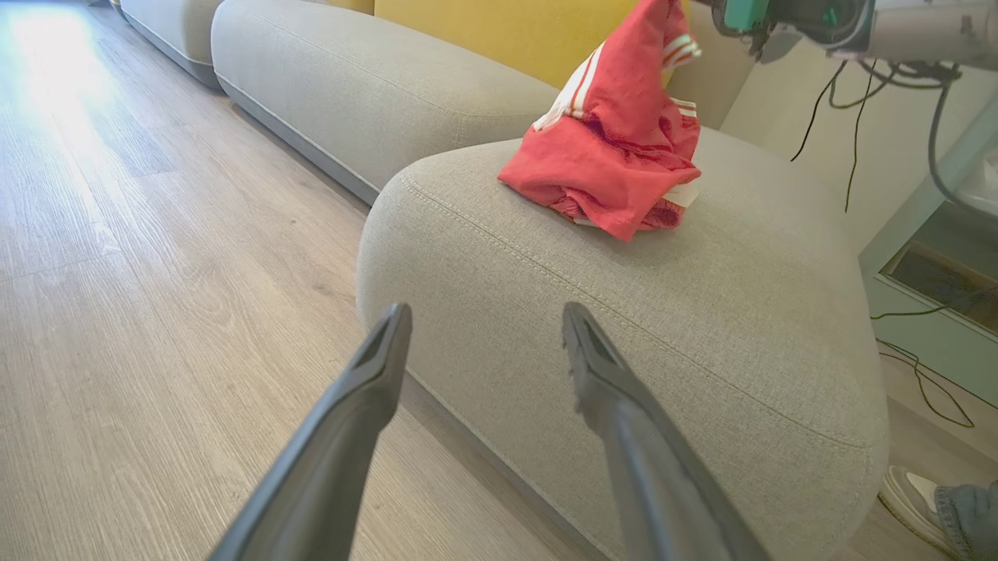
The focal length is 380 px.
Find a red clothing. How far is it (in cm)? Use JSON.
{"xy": [616, 168], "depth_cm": 32.0}
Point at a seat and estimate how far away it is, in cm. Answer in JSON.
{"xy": [624, 326], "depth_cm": 31.1}
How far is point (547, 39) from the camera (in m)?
1.105
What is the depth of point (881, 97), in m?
1.022
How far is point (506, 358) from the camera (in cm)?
36.8
